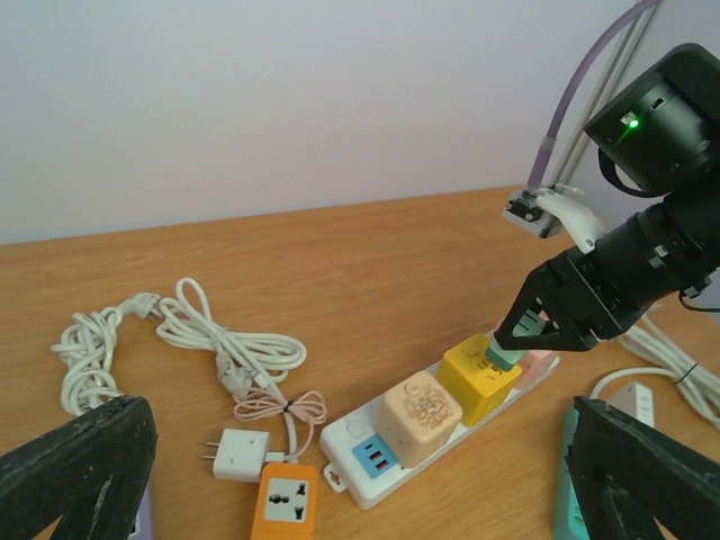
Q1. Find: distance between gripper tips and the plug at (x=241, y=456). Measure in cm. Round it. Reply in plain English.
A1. The straight-line distance between the gripper tips and the plug at (x=241, y=456) is 34 cm.

